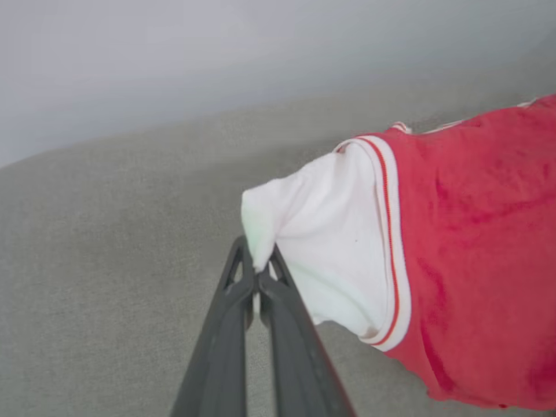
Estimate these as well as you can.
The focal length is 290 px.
**Question:** What is the distance between the camera and the spot at <135, 167>? A rough figure will do.
**Answer:** Approximately 323 millimetres.

**Question:** Given 130 millimetres, is the spot at <184, 198> nearer the camera than that?
**Answer:** No.

**Question:** Figure out whether the spot at <434, 97> or the spot at <154, 215> is nearer the camera.
**Answer:** The spot at <154, 215>.

**Question:** Camera-to-spot at <63, 333> range? A rough figure will do.
**Answer:** Approximately 253 millimetres.

**Question:** Measure how much further back the spot at <240, 119> is relative to the spot at <72, 378>. A rough figure will do.
**Answer:** Approximately 120 millimetres.

